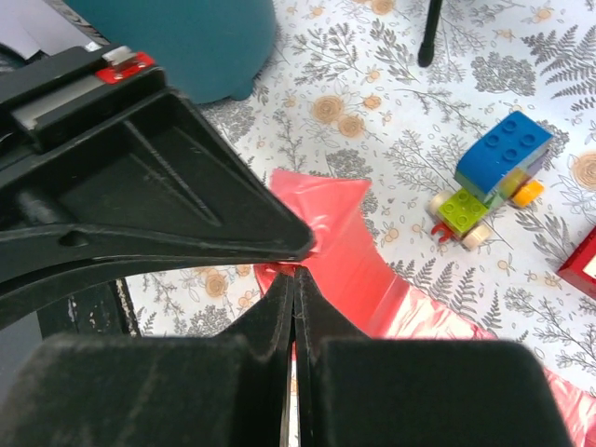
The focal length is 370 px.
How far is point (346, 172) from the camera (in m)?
0.425
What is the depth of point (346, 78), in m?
0.459
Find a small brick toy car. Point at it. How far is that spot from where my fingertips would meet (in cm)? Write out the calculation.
Where the fingertips would meet: at (294, 274), depth ≈ 14.9 cm
Small brick toy car: at (495, 171), depth ≈ 25.8 cm
Forward = object depth − fingertip depth = 25.8 − 14.9 = 10.9 cm
Right of the fingertips ≈ 14.2 cm
Down from the fingertips ≈ -5.9 cm
Distance = √(forward² + right² + down²) = √(10.9² + 14.2² + (-5.9)²) = 18.8 cm
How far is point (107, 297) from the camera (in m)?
0.483
